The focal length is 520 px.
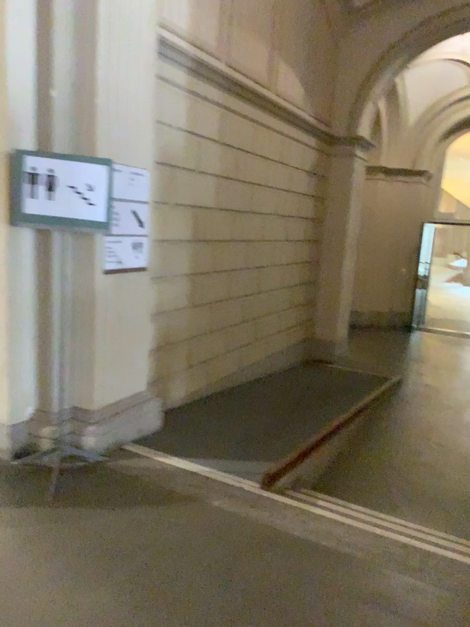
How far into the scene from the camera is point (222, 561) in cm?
235

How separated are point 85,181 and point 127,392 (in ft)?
4.95

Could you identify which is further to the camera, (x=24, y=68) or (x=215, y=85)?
(x=215, y=85)

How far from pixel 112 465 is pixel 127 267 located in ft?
4.13

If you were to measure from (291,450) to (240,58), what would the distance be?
3.46 metres

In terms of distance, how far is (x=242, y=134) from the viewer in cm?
489

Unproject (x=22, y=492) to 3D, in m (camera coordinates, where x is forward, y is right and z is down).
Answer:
(2.81, -1.16, 0.98)

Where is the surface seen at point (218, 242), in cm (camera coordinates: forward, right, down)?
(476, -17, -63)

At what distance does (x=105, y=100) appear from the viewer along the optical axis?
3059mm

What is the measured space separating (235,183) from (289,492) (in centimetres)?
291

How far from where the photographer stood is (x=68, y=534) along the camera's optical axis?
8.11ft

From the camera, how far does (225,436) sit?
12.6 feet

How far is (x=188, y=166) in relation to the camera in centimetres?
420

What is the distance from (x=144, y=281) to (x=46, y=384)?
0.95 meters

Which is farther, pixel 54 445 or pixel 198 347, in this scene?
pixel 198 347

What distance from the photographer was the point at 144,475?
10.1 feet

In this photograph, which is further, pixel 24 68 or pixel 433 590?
pixel 24 68

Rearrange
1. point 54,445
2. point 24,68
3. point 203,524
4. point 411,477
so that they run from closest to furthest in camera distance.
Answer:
1. point 203,524
2. point 24,68
3. point 54,445
4. point 411,477

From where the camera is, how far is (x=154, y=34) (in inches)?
136

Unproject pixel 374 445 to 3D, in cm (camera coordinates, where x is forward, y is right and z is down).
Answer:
(463, 124, 120)

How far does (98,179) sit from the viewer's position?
2.81 metres

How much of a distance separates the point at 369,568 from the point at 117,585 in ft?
3.67

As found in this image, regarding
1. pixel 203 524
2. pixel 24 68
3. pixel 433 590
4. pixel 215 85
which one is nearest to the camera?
pixel 433 590
